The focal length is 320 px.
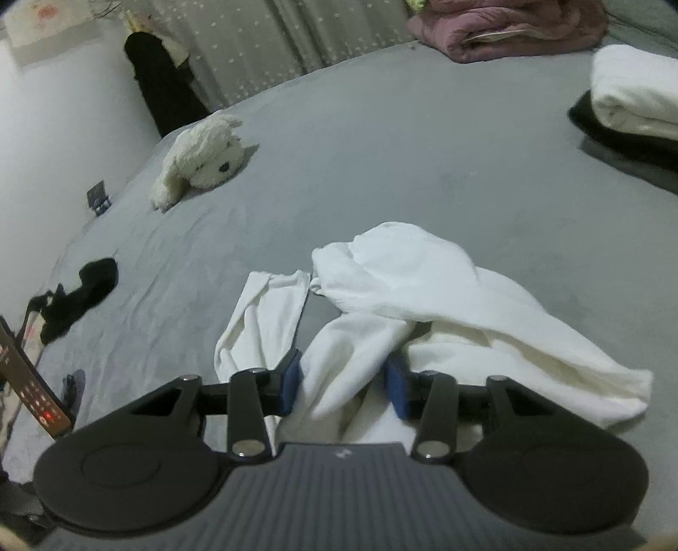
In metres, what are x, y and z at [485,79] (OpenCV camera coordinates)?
(0.265, -0.371, 0.446)

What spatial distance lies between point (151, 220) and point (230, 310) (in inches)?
16.55

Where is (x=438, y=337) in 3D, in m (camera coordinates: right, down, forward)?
(0.042, 0.024, 0.131)

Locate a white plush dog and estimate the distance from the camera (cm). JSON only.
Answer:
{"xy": [199, 160], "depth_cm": 47.6}

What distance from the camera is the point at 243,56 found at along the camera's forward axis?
1751 mm

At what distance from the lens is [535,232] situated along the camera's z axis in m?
0.197

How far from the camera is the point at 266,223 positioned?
33.8cm

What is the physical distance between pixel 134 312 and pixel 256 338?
0.223 m

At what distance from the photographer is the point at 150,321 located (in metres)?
0.301

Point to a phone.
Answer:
(30, 382)

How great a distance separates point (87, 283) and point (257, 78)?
209.9cm

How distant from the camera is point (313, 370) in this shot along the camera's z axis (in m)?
0.119

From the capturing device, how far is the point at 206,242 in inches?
14.45

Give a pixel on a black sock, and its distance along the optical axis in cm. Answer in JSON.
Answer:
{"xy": [80, 292], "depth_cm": 41.6}

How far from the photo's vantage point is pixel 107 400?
242 millimetres

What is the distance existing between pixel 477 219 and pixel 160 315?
1.052 ft

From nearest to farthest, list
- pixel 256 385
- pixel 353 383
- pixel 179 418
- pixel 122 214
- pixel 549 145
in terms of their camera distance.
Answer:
pixel 179 418, pixel 256 385, pixel 353 383, pixel 549 145, pixel 122 214

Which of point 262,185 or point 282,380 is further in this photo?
point 262,185

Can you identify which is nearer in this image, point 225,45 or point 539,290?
point 539,290

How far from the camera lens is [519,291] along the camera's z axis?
0.414ft
